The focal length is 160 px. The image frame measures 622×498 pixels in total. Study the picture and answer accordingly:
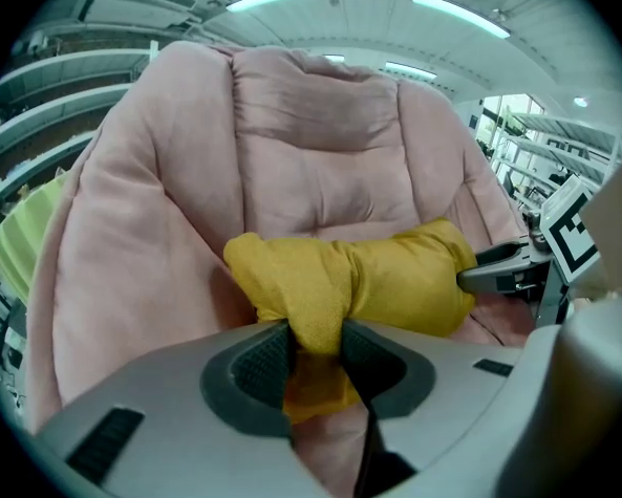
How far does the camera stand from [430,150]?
0.250 m

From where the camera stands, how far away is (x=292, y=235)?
23.6cm

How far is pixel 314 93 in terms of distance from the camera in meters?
0.189

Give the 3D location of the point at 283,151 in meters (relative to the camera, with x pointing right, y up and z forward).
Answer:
(-0.043, 0.152, 0.222)

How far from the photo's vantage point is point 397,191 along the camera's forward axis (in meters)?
0.284

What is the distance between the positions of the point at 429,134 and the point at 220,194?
40.9 centimetres

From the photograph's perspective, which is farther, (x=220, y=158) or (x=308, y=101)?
(x=308, y=101)

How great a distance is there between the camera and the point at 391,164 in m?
0.278

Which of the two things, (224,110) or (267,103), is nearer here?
(224,110)

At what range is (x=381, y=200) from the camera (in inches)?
11.21

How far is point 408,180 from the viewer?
0.287 meters

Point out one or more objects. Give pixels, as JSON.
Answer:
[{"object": "pillow", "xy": [395, 280]}]

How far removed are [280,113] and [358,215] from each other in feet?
0.723

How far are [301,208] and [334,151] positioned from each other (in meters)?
0.134

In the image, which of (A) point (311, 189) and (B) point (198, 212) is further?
(A) point (311, 189)

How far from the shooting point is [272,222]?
0.221 m

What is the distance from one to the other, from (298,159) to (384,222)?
0.201 m

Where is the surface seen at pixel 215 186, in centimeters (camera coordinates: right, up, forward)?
(-10.7, 6.9, 15.5)
